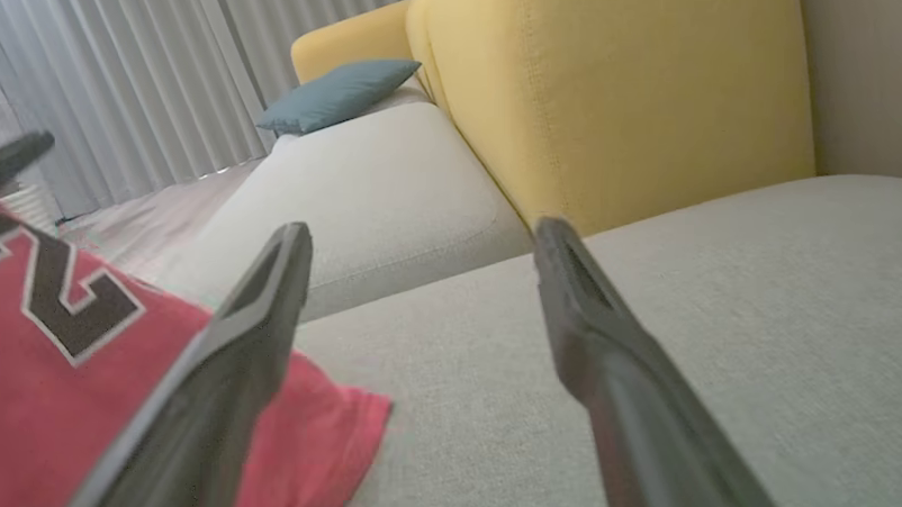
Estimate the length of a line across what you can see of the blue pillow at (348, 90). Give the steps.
True size: about 52.7 cm
Edges: (268, 129), (411, 60)
Size in the image = sqrt((411 - 268)^2 + (129 - 60)^2) = 159 px
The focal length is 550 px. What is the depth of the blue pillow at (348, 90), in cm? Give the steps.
Distance from the camera = focal length * true size / size in the image = 550 * 52.7 / 159 = 182.3 cm
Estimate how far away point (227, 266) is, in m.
0.75
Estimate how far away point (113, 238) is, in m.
2.92
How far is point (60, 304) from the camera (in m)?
0.23
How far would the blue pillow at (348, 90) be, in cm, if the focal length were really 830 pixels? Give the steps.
Distance from the camera = focal length * true size / size in the image = 830 * 52.7 / 159 = 275.1 cm
